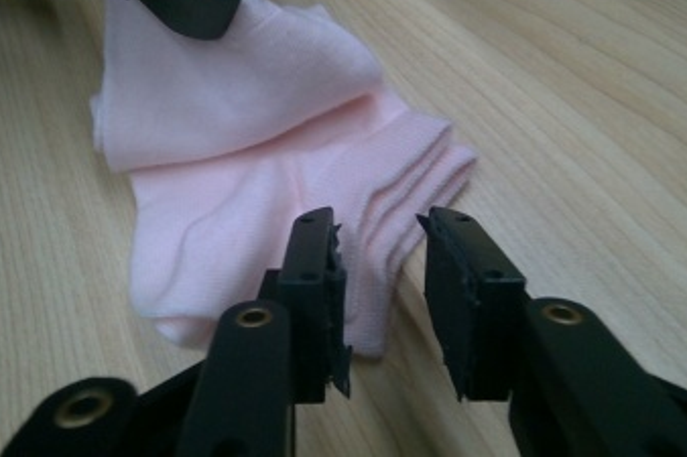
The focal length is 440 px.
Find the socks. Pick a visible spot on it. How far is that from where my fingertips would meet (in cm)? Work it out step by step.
Where the fingertips would meet: at (377, 239), depth ≈ 11.2 cm
Socks: at (238, 100), depth ≈ 11.8 cm
Forward = object depth − fingertip depth = 11.8 − 11.2 = 0.6 cm
Right of the fingertips ≈ -3.7 cm
Down from the fingertips ≈ -3.7 cm
Distance = √(forward² + right² + down²) = √(0.6² + (-3.7)² + (-3.7)²) = 5.3 cm
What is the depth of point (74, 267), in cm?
12.8
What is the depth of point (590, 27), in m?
0.156
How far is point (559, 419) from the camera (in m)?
0.053
